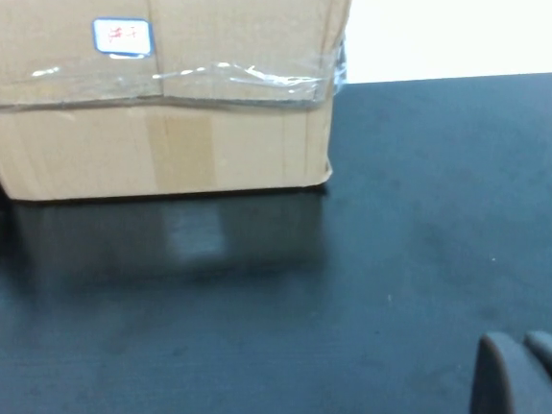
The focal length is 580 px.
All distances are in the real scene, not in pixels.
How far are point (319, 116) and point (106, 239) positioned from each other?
203mm

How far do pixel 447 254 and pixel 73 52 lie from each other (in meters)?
0.327

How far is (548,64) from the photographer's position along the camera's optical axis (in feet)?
2.422

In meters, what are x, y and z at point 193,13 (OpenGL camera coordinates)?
(-0.058, 0.135, -0.413)

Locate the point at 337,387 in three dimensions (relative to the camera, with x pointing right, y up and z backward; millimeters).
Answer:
(40, -119, -380)

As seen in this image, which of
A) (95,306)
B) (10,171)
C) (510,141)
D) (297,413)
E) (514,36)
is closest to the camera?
(297,413)

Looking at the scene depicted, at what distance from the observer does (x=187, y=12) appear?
0.413 metres

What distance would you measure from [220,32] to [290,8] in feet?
0.174

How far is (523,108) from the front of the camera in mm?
651

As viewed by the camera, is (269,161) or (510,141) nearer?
(269,161)

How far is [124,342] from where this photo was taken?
1.329 feet

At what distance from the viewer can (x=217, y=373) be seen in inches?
15.25

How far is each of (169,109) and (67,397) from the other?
226mm

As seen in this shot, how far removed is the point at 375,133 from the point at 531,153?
0.510 ft

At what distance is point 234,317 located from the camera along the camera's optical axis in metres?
0.423

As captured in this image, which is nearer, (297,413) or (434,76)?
(297,413)

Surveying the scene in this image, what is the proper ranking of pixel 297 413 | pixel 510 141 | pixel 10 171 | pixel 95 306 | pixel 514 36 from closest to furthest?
pixel 297 413
pixel 95 306
pixel 10 171
pixel 510 141
pixel 514 36

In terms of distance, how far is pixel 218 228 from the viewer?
1.627ft

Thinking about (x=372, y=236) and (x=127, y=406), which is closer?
(x=127, y=406)

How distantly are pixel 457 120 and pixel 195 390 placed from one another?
413 mm

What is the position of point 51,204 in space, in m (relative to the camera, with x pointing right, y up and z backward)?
(-0.196, 0.002, -0.516)

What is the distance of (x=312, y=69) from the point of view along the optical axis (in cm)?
45.0

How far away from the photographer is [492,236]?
493 millimetres
